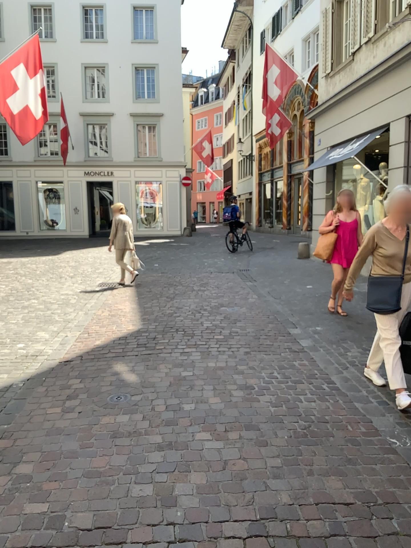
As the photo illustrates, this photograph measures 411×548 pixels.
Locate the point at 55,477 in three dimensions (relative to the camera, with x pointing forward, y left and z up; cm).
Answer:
(260, 85, -116)

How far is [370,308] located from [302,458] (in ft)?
4.44

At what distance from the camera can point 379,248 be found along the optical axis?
11.8 feet

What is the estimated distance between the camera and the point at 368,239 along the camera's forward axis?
3.68 m

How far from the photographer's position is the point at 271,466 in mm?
2664

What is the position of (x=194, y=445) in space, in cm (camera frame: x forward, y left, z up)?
(289, 7, -109)

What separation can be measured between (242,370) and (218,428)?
112cm

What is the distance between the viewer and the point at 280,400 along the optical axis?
3.57m

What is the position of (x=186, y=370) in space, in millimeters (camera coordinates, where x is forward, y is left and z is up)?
(4188, 183, -892)

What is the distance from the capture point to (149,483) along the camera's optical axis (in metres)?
2.51

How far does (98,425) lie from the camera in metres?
3.17

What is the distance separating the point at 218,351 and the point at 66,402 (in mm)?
1690

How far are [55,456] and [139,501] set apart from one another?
2.41 feet

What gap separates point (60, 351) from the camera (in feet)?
15.8

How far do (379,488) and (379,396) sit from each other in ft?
4.31

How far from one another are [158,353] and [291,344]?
4.68 feet

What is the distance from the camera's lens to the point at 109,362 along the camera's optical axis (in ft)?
14.6

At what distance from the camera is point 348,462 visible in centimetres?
274
